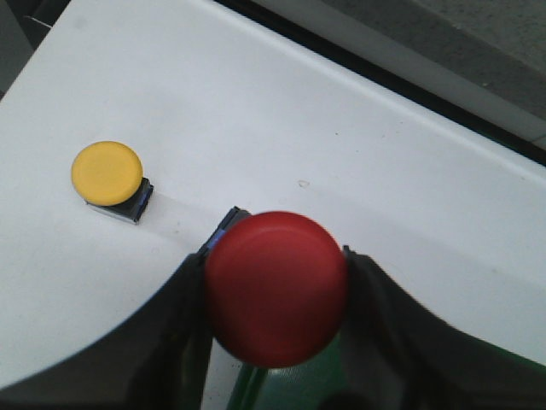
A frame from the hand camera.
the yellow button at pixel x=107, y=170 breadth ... 4 cm
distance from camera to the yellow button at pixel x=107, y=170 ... 24 cm
